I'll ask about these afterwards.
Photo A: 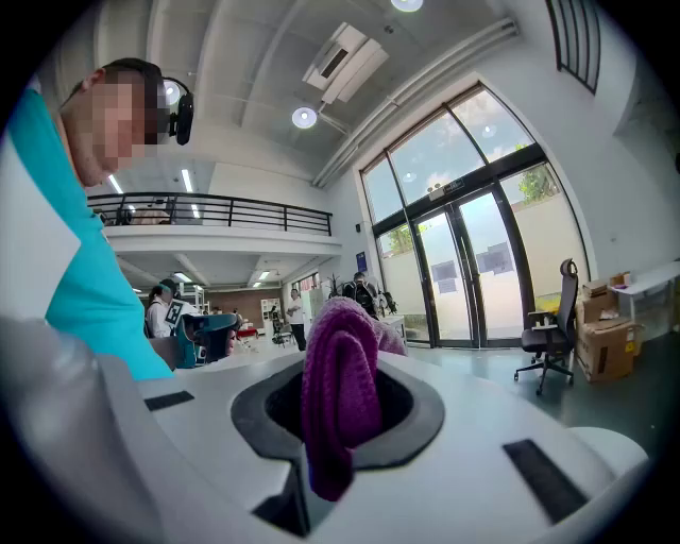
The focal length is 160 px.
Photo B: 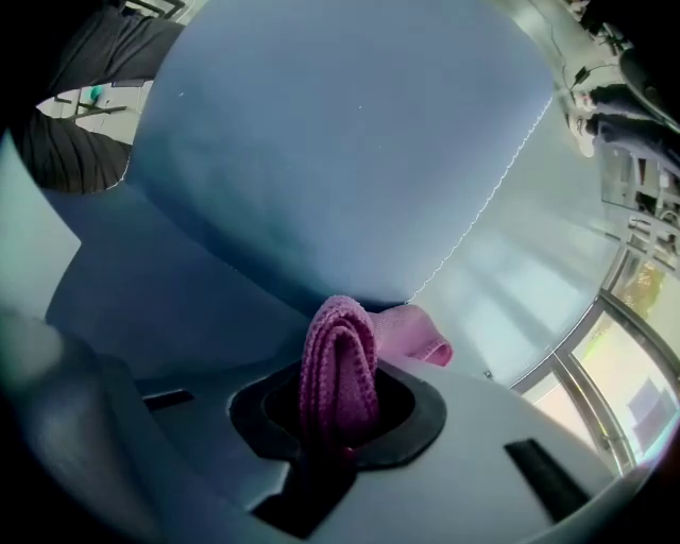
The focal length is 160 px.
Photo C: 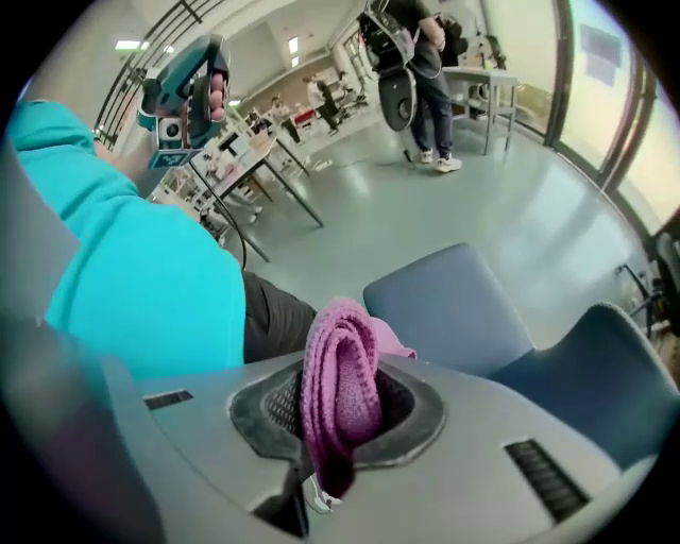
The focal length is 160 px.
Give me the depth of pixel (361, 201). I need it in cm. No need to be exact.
135 cm
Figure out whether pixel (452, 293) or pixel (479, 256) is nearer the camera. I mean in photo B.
pixel (479, 256)
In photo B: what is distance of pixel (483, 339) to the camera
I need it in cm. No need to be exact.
73 cm
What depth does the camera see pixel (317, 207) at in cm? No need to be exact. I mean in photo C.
155 cm
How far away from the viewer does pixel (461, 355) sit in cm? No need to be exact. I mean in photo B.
80 cm
